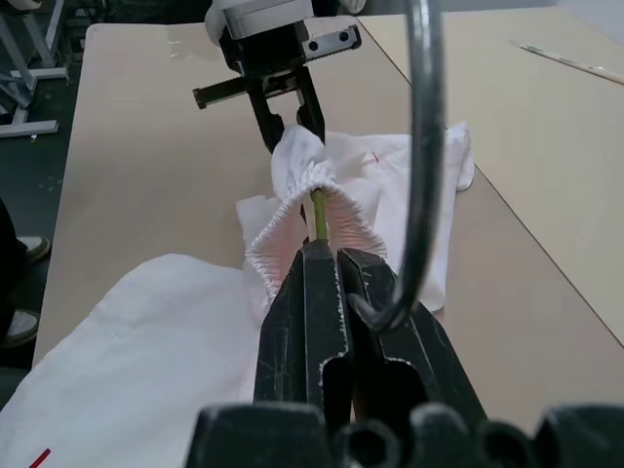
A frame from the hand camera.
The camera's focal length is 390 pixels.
1. how far behind the hook located at (421, 146), depth-wise, is the spot at pixel (222, 324)? In cm, please. Tell me briefly.
The spot at pixel (222, 324) is 21.7 cm farther back.
2. how far the spot at pixel (546, 152) from the spot at pixel (356, 281)
In cm, please. Tell me briefly.
My estimate is 44.7 cm.
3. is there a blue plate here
Nope
